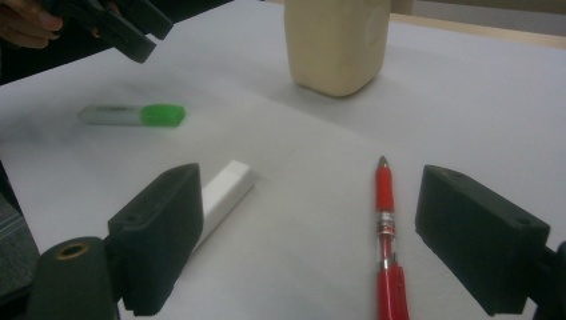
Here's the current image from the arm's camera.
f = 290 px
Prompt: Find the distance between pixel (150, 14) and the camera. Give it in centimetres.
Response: 30.8 centimetres

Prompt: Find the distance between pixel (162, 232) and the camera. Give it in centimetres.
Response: 7.0 centimetres

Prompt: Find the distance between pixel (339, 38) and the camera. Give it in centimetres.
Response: 25.5 centimetres

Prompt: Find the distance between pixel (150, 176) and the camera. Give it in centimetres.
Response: 24.6 centimetres

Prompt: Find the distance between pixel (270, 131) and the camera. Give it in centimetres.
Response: 27.5 centimetres

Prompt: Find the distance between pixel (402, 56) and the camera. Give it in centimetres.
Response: 35.8 centimetres

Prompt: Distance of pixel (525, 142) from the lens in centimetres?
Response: 22.9 centimetres

